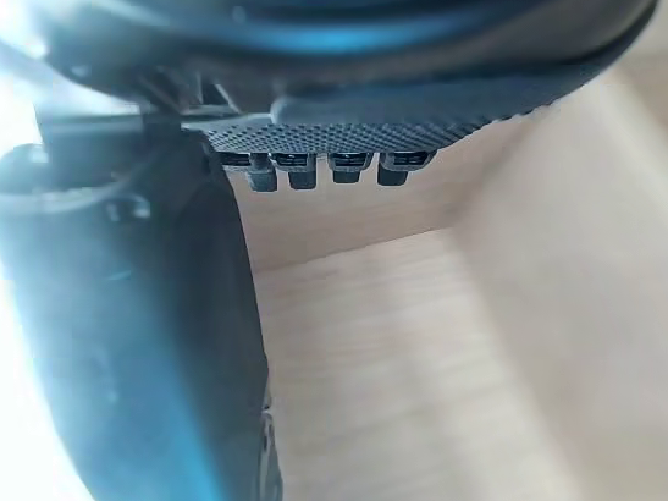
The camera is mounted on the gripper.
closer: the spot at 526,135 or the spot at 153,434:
The spot at 153,434
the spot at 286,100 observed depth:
2.1 in
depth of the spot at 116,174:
1.7 in
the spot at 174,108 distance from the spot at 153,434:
1.8 in
